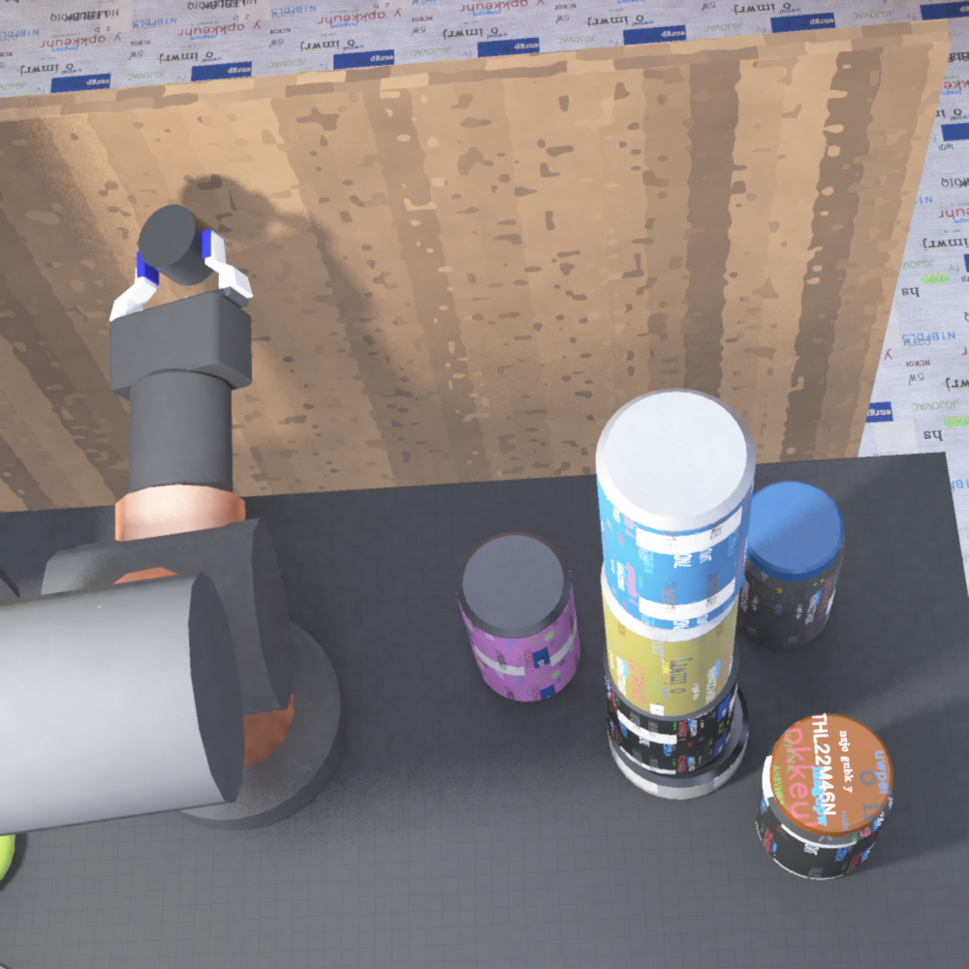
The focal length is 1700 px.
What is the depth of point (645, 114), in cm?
112.0
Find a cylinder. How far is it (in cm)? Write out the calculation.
Location: (175, 244)
Opposite edges: (146, 220), (213, 270)
Size in the image = √((213 - 146)² + (270 - 220)²) = 84 px
True size ≈ 5.4 cm
Depth = focal length × true size / size in the image = 1700 × 5.4 / 84 = 109.3 cm
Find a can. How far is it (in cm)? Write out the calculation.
Location: (519, 615)
Opposite edges: (466, 625), (574, 607)
Size in the image = √((574 - 466)² + (625 - 607)²) = 109 px
True size ≈ 6.3 cm
Depth = focal length × true size / size in the image = 1700 × 6.3 / 109 = 98.3 cm
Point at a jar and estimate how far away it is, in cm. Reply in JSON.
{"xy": [790, 565], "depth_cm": 95.5}
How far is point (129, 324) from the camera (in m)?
1.08
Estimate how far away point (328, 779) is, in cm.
105.2
